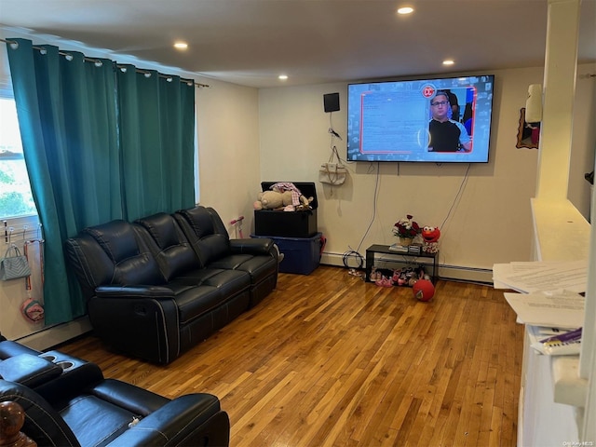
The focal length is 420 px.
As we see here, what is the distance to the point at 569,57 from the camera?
2.21 meters

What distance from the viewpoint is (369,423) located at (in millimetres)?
2355

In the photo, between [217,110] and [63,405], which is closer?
[63,405]

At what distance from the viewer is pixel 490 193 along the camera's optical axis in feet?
15.3

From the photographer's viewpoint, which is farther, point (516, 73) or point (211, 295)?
point (516, 73)

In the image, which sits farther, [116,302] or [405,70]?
[405,70]

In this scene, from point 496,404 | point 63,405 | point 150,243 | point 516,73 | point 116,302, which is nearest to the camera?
point 63,405

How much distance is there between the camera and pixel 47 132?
10.0 ft

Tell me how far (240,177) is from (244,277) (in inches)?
79.3

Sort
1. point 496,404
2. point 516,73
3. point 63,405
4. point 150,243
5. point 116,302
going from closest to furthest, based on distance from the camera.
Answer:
point 63,405
point 496,404
point 116,302
point 150,243
point 516,73

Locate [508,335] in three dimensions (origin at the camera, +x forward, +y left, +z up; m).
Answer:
(3.46, -1.74, -0.93)

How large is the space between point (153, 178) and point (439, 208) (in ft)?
10.4

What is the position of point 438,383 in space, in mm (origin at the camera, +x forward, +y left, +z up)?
(2756, -922, -1051)

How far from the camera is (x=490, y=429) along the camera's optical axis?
228cm

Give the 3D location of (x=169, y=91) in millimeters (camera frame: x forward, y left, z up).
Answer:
(4109, 1257, 1293)

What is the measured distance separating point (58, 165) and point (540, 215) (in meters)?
3.15

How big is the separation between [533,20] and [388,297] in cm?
276

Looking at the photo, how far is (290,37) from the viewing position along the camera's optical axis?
9.91ft

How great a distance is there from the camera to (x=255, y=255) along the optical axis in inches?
172

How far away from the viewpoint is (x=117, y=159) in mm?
3572

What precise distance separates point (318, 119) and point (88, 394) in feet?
13.8

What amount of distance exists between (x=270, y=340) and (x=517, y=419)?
1807 millimetres

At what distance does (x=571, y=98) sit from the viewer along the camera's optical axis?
2238mm
